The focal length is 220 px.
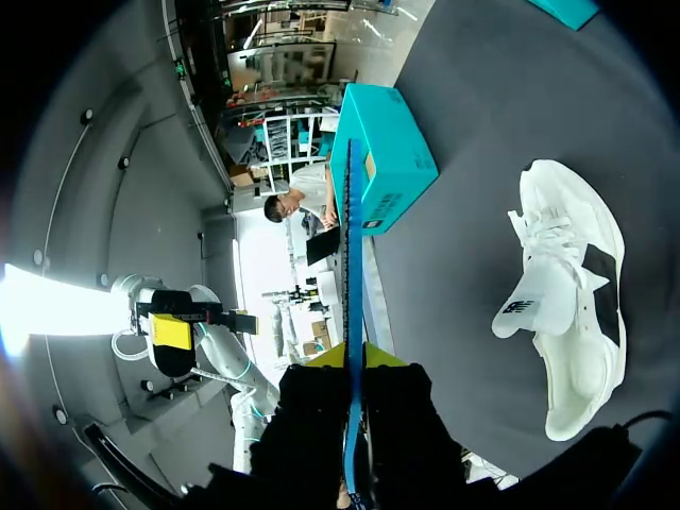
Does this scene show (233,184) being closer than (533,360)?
No

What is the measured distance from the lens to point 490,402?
317 millimetres

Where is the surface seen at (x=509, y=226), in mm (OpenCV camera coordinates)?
(224, -51, 271)

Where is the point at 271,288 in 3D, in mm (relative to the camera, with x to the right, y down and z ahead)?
(-1780, 562, 4399)

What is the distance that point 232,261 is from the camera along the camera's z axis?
4.406 meters

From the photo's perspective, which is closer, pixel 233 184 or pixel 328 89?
pixel 328 89

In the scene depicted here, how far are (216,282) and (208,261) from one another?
506mm

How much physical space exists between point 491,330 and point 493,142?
31.1cm

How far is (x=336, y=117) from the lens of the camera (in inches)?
115.52

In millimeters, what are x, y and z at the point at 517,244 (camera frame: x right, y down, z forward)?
(231, -24, 260)

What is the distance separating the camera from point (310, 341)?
4.137 meters

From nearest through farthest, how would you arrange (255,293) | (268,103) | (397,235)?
(397,235), (268,103), (255,293)

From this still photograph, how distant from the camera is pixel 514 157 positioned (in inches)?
9.04

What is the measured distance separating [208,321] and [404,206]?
49.2 centimetres

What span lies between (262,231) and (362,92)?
4627mm

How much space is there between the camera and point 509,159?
23.9 cm

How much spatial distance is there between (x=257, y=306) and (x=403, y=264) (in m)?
4.404

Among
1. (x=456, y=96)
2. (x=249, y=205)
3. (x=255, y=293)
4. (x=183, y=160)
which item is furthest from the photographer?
(x=249, y=205)

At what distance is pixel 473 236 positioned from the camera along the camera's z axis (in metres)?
0.353

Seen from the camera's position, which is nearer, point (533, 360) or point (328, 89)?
point (533, 360)

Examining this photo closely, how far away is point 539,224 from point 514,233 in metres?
0.119

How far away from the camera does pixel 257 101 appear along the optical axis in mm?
2328

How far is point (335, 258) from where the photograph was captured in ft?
5.856
